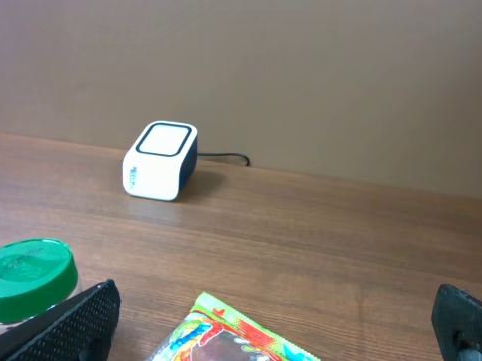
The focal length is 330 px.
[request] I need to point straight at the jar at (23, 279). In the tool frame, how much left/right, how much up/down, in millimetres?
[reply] Left 174 millimetres and down 84 millimetres.
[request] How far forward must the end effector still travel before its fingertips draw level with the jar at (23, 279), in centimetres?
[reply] 10.0 centimetres.
